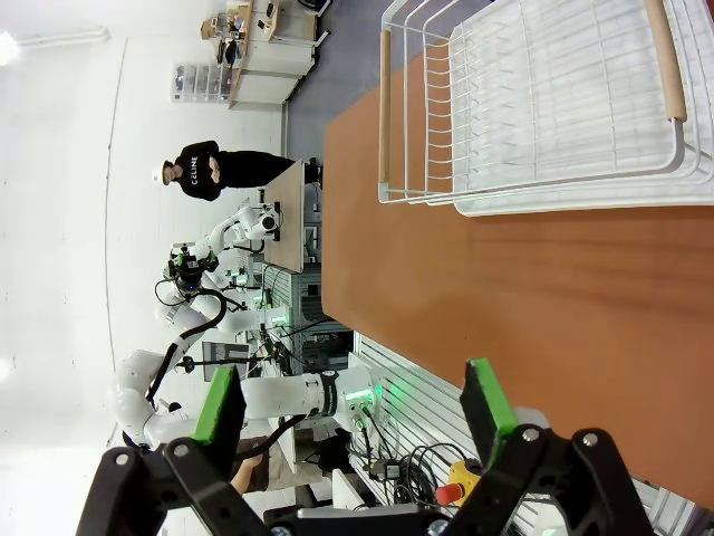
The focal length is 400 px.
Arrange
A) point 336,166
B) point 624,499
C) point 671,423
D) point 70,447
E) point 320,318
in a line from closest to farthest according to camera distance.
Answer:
point 624,499, point 671,423, point 336,166, point 320,318, point 70,447

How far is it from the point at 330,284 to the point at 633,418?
3.099 feet

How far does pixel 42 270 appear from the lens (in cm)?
315.9

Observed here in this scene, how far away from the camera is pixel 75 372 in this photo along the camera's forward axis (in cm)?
335.5

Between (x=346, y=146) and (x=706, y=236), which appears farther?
(x=346, y=146)

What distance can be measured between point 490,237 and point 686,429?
365mm

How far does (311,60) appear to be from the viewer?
12.402ft

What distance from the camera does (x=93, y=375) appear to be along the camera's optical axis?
3.450m

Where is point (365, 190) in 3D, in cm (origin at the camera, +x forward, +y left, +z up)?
(94.5, -1.8, 20.3)

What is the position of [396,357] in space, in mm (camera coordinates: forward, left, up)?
(1020, -100, -210)

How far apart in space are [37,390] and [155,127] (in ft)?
9.919

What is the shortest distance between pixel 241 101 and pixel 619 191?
4.520 metres

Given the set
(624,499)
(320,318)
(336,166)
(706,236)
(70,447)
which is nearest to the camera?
(624,499)

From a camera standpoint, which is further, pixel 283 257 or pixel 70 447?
pixel 70 447

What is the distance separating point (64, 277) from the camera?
327.5 cm

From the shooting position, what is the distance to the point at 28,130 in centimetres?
294.5

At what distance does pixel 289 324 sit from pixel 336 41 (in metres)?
2.786

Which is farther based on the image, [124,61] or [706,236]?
[124,61]

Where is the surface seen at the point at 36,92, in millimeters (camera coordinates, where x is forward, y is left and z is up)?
(2923, 3358, 1918)

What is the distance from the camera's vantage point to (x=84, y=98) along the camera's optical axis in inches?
125.91

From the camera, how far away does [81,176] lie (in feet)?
10.789

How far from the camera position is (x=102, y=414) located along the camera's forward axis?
349.4 centimetres

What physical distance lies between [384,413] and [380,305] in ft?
1.147
